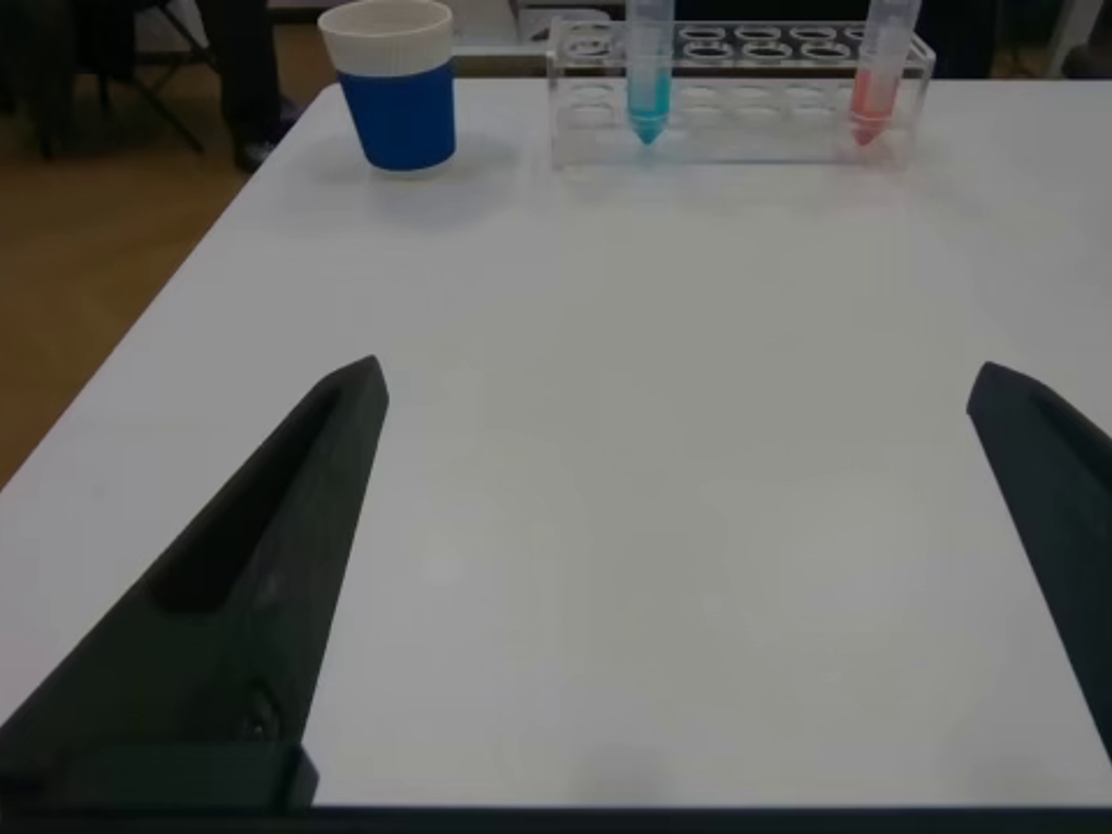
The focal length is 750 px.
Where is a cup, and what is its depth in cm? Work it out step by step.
Pixel: (388, 35)
Edges: (340, 87), (451, 85)
Size in the image = sqrt((451 - 340)^2 + (87 - 85)^2) = 111 px
Actual size: about 6.5 cm
Distance = focal length * actual size / size in the image = 750 * 6.5 / 111 = 43.9 cm
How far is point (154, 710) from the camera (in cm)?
7.0
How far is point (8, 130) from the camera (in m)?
2.268
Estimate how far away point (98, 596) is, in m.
0.254
